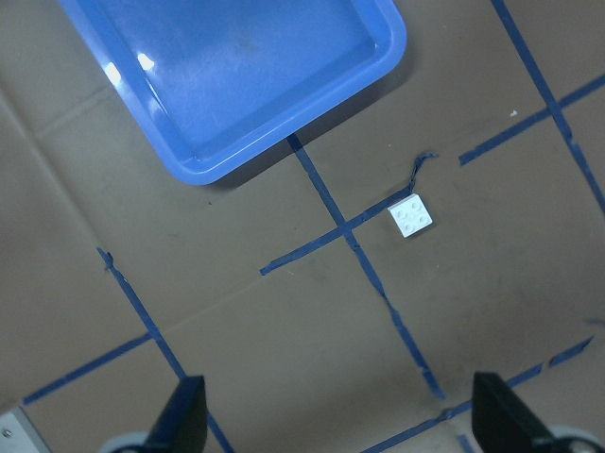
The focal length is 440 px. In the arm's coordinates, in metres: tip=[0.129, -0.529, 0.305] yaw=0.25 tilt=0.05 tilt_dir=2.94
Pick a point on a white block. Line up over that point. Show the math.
White block: pixel (410, 214)
Where the gripper would land: (329, 254)
Offset right in the picture ≈ 0.082 m
Offset up in the picture ≈ 0.042 m
Picture right, in the arm's axes = (cos(yaw), sin(yaw)) = (cos(0.25), sin(0.25)) = (0.969, 0.247)
Picture up, in the arm's axes = (-sin(yaw), cos(yaw)) = (-0.247, 0.969)
Move = offset right · picture right + offset up · picture up = 0.082 · (0.969, 0.247) + 0.042 · (-0.247, 0.969) = (0.069, 0.061) m
Goal = tip + move = (0.129, -0.529) + (0.069, 0.061) = (0.198, -0.468) m
Distance to move = √(0.069² + 0.061²) = 0.092 m
Lined up before moving (within 0.02 m)? 0.092 ≥ 0.02, so no
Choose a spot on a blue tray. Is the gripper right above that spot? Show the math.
Blue tray: pixel (219, 77)
Where the gripper would land: (329, 254)
Offset right in the picture ≈ -0.107 m
Offset up in the picture ≈ 0.185 m
Picture right, in the arm's axes = (cos(yaw), sin(yaw)) = (cos(0.25), sin(0.25)) = (0.969, 0.247)
Picture up, in the arm's axes = (-sin(yaw), cos(yaw)) = (-0.247, 0.969)
Move = offset right · picture right + offset up · picture up = -0.107 · (0.969, 0.247) + 0.185 · (-0.247, 0.969) = (-0.149, 0.153) m
Goal = tip + move = (0.129, -0.529) + (-0.149, 0.153) = (-0.020, -0.376) m
Distance to move = √((-0.149)² + 0.153²) = 0.214 m
Lined up (within 0.02 m)? 0.214 ≥ 0.02, so no
